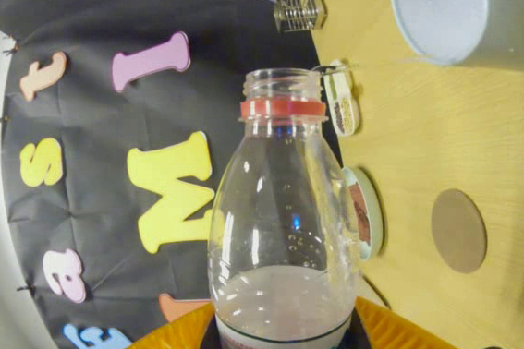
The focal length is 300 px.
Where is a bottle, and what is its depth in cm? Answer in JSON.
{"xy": [285, 259], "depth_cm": 9.9}
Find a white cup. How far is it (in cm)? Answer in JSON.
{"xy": [490, 12], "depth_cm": 7.5}
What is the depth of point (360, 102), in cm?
58.6
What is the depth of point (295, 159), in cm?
10.2
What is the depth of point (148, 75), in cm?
85.2
